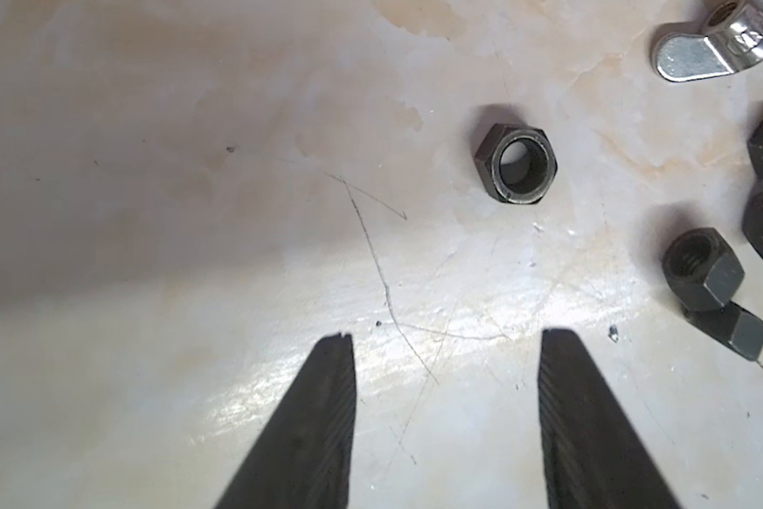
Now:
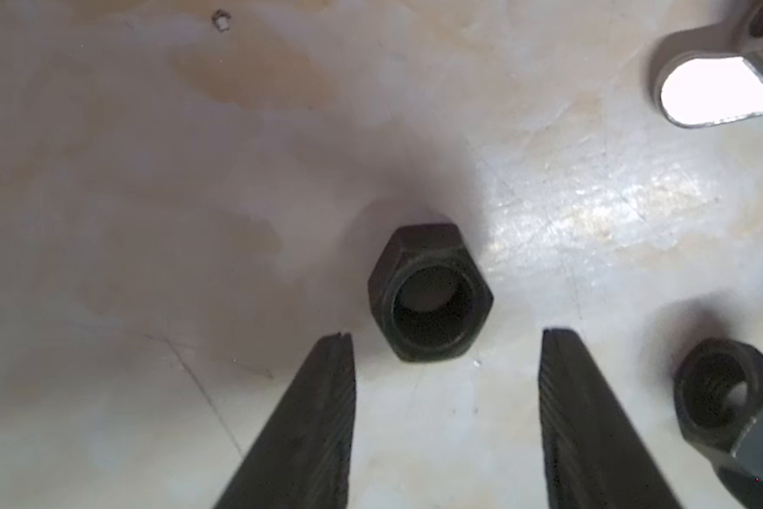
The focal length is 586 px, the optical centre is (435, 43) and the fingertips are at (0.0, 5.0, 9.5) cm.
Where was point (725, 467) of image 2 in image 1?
[695, 309]
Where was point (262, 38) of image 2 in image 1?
out of view
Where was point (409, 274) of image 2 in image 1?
[509, 141]
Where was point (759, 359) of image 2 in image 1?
[719, 236]
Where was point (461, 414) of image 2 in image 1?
[524, 266]
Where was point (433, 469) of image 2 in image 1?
[504, 304]
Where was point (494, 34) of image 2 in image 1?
[559, 8]
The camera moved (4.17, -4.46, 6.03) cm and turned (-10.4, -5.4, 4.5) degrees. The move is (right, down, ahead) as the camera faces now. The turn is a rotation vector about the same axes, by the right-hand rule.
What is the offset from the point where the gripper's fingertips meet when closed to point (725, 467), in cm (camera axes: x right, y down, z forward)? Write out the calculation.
Same point in image 1: (695, 309)
Lens distortion: small
With the camera's turn undone = (695, 309) rotated by (10.4, 5.4, -4.5) degrees = (762, 176)
Disparity in y = 176 − 467 = -291 px
Pixels from centre = 176 − 43 = 133 px
Depth = (focal length × move down − pixels from centre × move ahead) / disparity = (586 × (-4.46) − 133 × 6.03) / (-291) = (-2613.56 − 801.99) / (-291) = -3415.55 / (-291) = 11.7 cm
Right of the camera ≈ 5.8 cm
Down from the camera ≈ 7.9 cm
From the fingertips = (right, down, depth) − fingertips = (5.8, 7.9, 11.7) − (0.0, 5.0, 9.5) = (5.8, 2.9, 2.2) cm
Between the fingers? no
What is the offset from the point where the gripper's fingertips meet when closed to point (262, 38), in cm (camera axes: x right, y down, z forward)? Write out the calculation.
Same point in image 1: out of view, so can't triangulate
Estimated depth ≈ 10.5 cm
Right of the camera = (x − centre x) × depth / focal length = (262 − 435) × 10.5 / 586 = -3.1 cm
Down from the camera = (y − centre y) × depth / focal length = (38 − 43) × 10.5 / 586 = -0.1 cm
From the fingertips = (right, down, depth) − fingertips = (-3.1, -0.1, 10.5) − (0.0, 5.0, 9.5) = (-3.1, -5.1, 1.0) cm
Between the fingers? no
